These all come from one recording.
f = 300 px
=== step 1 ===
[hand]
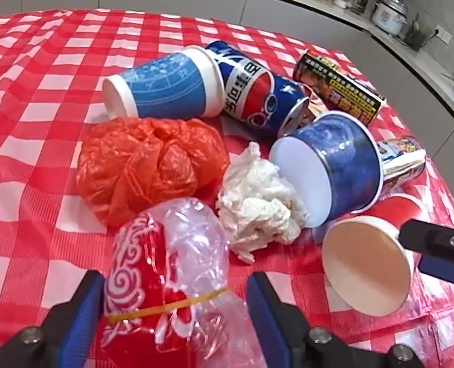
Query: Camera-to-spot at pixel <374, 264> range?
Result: roughly 0.172 m
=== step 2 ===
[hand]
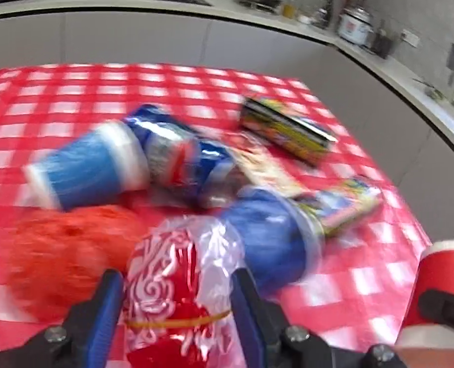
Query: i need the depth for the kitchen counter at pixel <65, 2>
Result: roughly 1.116 m
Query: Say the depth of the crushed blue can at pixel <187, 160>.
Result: roughly 0.240 m
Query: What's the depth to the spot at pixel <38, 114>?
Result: roughly 0.321 m
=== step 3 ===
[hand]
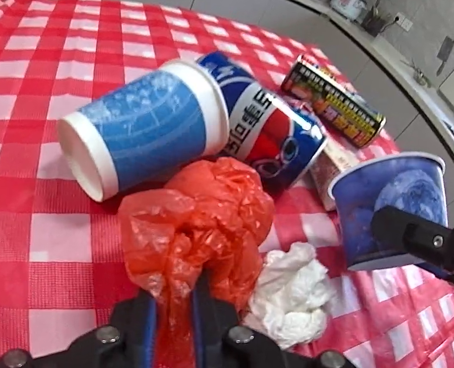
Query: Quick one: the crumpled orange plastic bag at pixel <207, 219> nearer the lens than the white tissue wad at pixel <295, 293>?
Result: yes
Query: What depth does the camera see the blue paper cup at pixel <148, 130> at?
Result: roughly 0.141 m
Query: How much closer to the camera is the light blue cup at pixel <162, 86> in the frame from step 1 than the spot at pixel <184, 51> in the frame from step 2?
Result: 1.304 m
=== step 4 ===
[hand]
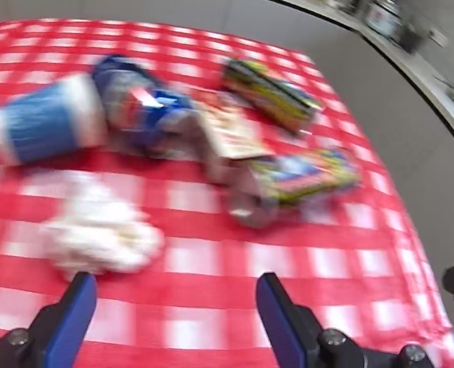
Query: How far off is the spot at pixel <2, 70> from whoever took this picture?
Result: roughly 0.288 m
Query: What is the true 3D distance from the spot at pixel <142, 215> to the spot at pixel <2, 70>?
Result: roughly 0.285 m
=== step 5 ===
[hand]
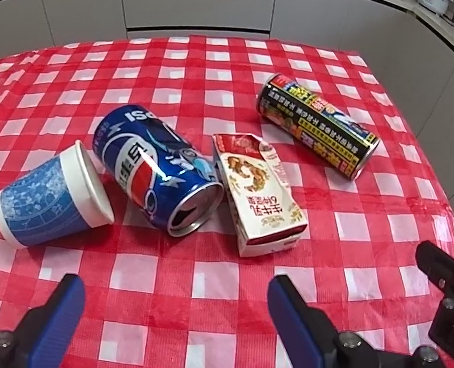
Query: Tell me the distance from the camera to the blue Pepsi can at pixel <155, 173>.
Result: roughly 0.195 m
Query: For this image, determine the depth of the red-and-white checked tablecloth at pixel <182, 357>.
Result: roughly 0.177 m
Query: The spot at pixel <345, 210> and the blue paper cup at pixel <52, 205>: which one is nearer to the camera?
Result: the blue paper cup at pixel <52, 205>
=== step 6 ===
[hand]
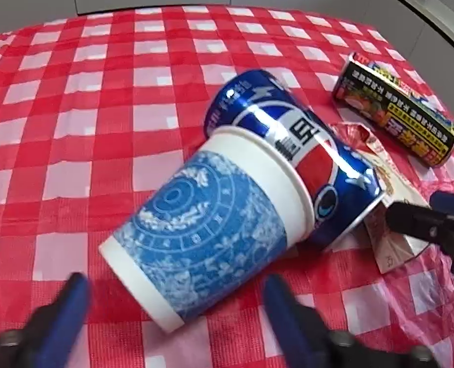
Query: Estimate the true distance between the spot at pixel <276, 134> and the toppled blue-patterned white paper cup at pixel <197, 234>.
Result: roughly 0.063 m
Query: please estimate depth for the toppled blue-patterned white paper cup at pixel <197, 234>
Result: roughly 0.111 m
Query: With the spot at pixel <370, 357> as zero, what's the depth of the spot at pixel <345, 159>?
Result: roughly 0.073 m
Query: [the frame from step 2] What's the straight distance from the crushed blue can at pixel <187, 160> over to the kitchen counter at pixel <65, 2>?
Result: roughly 1.432 m
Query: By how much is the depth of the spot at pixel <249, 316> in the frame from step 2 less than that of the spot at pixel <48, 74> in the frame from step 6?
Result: 0.149 m
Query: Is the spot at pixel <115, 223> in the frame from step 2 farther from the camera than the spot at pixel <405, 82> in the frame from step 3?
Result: no
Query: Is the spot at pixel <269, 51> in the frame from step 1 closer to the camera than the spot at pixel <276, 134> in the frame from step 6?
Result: no
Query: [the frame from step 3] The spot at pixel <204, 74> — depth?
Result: roughly 0.167 m
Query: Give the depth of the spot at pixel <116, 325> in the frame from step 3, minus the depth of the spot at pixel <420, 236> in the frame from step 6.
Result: -0.057 m
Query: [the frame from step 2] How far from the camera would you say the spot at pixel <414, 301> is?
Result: roughly 0.153 m
